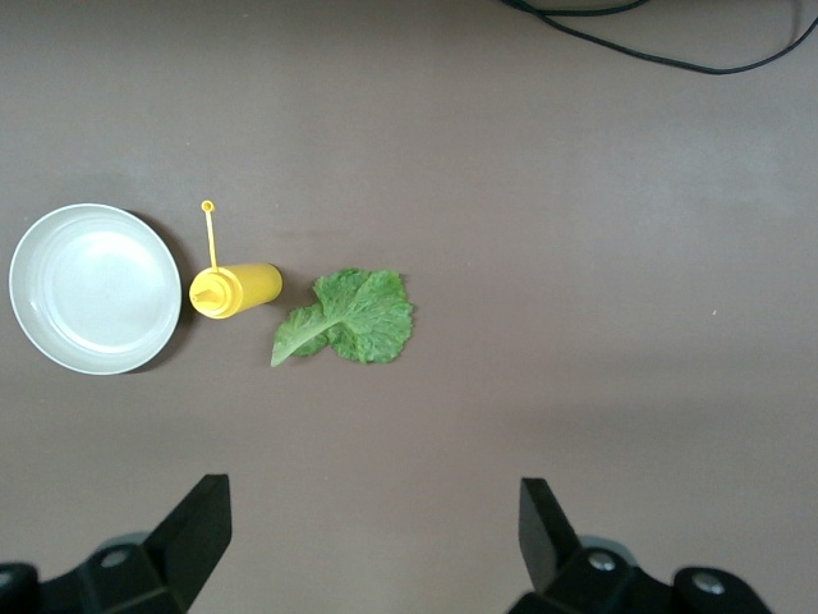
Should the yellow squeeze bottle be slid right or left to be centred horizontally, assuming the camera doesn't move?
Right.
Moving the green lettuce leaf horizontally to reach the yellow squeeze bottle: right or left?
Left.
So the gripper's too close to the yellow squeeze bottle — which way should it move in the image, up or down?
Down.
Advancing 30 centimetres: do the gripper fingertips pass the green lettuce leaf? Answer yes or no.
No.
